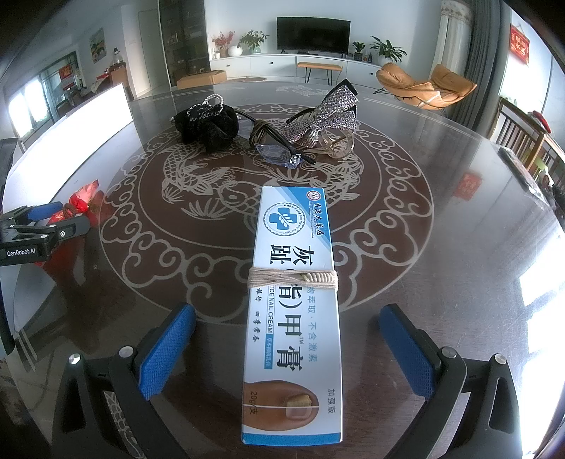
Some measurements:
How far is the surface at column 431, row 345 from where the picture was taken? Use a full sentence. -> The distance from the camera to the surface at column 431, row 345 is 0.067 m.
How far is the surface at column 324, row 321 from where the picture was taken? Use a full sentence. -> The distance from the camera to the surface at column 324, row 321 is 0.088 m.
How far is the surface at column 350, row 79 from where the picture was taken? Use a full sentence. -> The distance from the camera to the surface at column 350, row 79 is 2.005 m.
